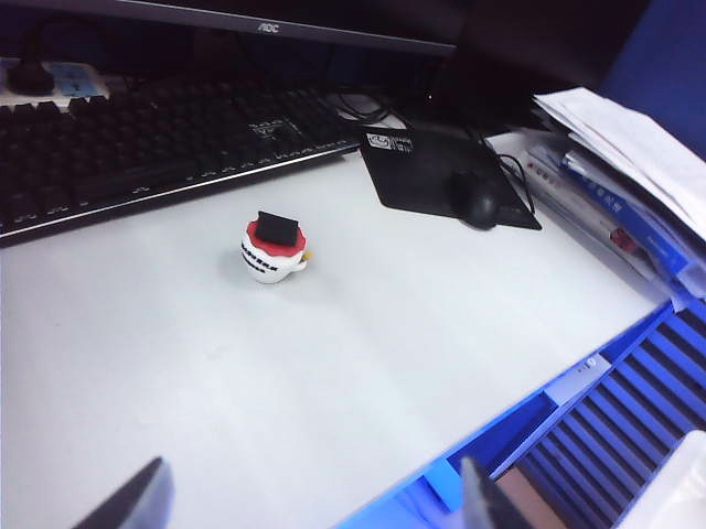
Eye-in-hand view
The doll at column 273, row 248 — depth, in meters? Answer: The doll at column 273, row 248 has a depth from the camera of 0.413 meters.
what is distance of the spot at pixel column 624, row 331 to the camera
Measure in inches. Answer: The spot at pixel column 624, row 331 is at a depth of 23.3 inches.
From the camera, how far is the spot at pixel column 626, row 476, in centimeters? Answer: Seen from the camera, the spot at pixel column 626, row 476 lies at a depth of 106.7 centimeters.
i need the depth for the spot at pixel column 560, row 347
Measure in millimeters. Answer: The spot at pixel column 560, row 347 sits 525 millimeters from the camera.
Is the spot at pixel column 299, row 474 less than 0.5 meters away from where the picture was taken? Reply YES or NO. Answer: YES
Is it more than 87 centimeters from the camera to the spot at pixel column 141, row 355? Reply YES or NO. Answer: NO
